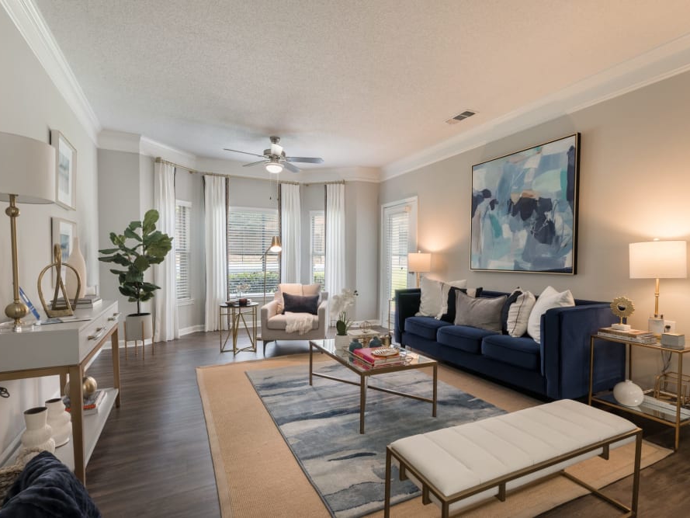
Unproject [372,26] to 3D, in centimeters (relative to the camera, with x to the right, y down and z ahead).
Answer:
(20, -170, 265)

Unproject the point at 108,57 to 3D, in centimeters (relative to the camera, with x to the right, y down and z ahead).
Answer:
(-202, -172, 314)

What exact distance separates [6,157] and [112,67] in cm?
214

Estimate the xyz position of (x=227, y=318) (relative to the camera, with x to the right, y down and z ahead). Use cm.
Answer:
(-205, 104, 636)

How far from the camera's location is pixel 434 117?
4.38 meters

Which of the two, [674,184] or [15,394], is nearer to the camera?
[15,394]

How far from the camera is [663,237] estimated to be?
2.93 meters

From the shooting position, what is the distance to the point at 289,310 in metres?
5.31

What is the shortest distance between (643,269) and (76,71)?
16.7 ft

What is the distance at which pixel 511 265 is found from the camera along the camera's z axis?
4.23 meters

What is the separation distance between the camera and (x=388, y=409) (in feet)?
9.95

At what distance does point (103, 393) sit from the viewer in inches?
113

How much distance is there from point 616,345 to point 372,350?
2.14 m

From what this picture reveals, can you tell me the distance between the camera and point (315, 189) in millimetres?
7073

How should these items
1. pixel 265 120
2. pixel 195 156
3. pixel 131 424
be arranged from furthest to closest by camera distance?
pixel 195 156
pixel 265 120
pixel 131 424

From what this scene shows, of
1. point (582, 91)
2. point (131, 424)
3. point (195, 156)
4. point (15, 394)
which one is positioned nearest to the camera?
point (15, 394)

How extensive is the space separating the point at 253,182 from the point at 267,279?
1.81 metres

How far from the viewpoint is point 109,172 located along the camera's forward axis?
506 centimetres

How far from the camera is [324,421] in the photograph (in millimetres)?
2832

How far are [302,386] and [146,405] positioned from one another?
136 cm

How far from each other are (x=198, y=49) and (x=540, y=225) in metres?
3.69

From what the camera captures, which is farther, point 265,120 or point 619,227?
point 265,120
